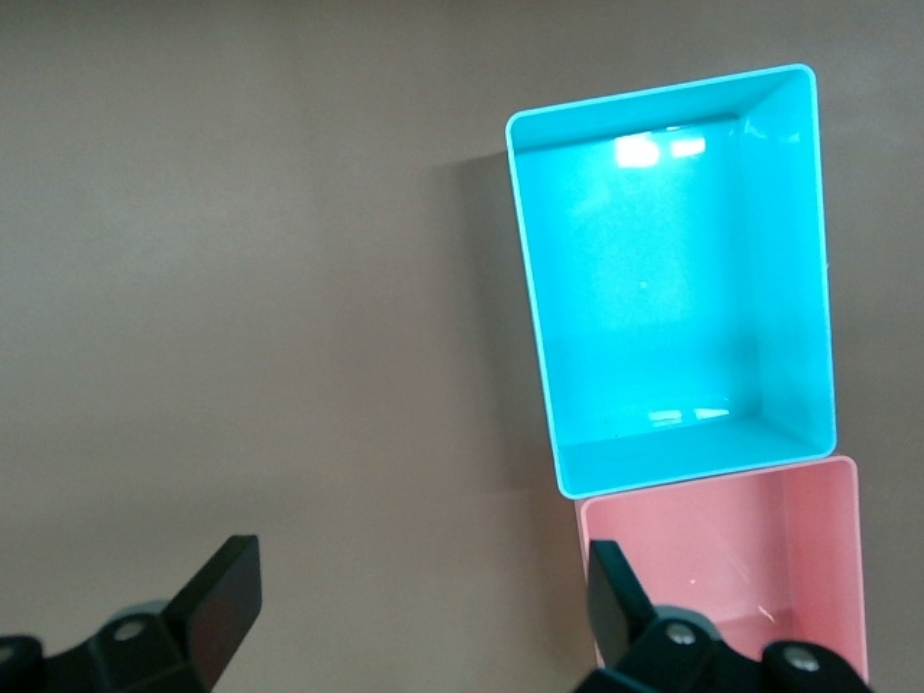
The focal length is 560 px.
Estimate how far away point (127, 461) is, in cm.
56.6
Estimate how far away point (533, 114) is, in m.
0.43
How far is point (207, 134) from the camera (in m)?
0.52
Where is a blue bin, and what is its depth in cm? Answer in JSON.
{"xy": [669, 202], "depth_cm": 53.4}
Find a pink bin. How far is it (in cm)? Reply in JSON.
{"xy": [752, 549], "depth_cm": 59.1}
